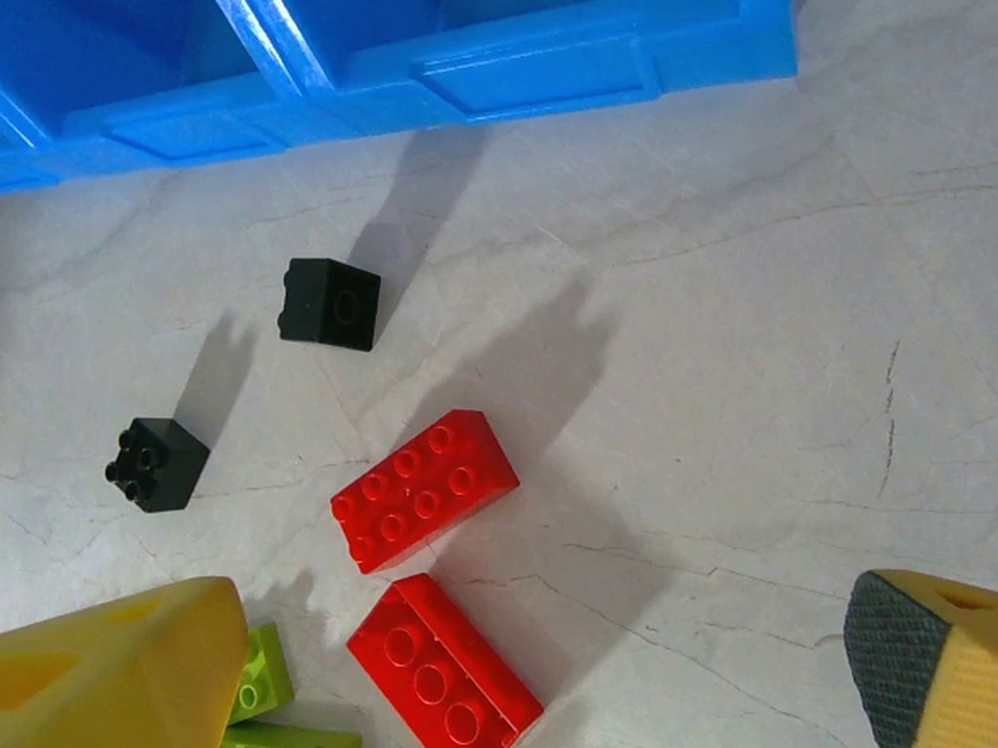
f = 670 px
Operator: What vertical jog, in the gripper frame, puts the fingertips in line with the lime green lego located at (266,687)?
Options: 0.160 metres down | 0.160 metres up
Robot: 0.160 metres down
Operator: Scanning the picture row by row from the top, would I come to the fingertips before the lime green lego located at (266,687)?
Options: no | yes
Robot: yes
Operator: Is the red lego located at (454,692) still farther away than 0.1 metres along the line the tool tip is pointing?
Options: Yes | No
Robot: No
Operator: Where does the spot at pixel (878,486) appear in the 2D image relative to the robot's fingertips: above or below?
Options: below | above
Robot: above
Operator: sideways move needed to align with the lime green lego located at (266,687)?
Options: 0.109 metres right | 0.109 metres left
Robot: 0.109 metres left
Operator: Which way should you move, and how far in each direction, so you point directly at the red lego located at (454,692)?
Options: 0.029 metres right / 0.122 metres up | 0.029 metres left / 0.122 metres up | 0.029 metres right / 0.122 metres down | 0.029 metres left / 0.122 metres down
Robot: 0.029 metres left / 0.122 metres down
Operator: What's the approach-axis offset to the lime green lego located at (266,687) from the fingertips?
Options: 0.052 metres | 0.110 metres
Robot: 0.110 metres
